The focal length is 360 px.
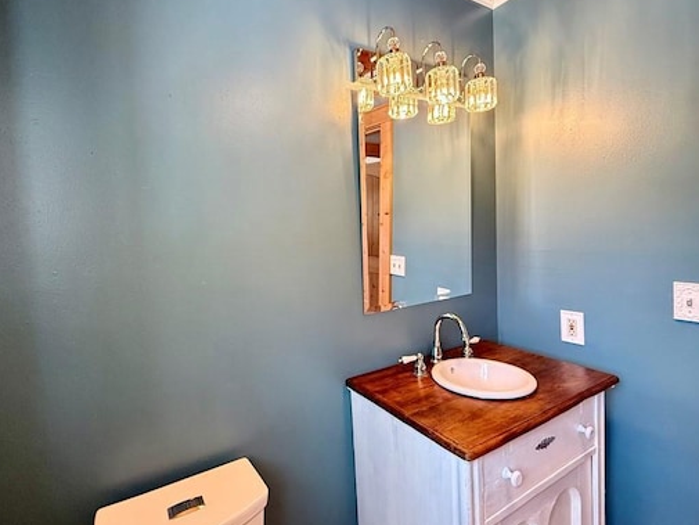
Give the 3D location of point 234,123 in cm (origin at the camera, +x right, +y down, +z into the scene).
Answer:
(-35, -42, 106)

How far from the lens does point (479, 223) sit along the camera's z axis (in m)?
1.76

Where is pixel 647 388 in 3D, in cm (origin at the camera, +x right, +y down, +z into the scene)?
(104, 44, 141)

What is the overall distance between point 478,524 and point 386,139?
47.9 inches

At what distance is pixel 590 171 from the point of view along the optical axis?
146 cm

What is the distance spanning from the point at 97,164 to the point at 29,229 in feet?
0.72

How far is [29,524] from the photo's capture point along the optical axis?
85cm

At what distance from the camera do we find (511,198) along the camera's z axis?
1738 mm

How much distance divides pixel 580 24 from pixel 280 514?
2083mm

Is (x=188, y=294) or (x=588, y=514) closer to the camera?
(x=188, y=294)

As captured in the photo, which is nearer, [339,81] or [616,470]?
[339,81]

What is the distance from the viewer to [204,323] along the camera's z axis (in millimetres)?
1049

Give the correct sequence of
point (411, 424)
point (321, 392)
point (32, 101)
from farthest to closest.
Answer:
1. point (321, 392)
2. point (411, 424)
3. point (32, 101)

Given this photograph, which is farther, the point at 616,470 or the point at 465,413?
the point at 616,470

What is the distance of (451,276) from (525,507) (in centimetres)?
84

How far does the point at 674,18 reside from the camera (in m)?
1.23

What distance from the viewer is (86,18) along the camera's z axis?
0.83m

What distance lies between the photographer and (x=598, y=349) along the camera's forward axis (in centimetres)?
151

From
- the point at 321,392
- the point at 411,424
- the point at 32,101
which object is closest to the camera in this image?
the point at 32,101

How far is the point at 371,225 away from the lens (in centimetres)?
138

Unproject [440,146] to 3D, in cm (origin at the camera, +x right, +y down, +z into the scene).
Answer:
(38, -51, 158)

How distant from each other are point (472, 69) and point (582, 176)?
659mm

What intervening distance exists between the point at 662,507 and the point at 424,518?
94 cm
